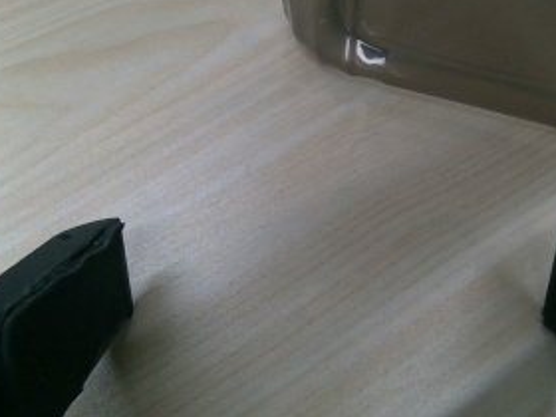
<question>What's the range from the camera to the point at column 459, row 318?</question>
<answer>Roughly 9.6 cm</answer>
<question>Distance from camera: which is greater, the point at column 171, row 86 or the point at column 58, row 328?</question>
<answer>The point at column 171, row 86</answer>
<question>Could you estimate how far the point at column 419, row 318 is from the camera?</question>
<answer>Roughly 9.7 cm</answer>
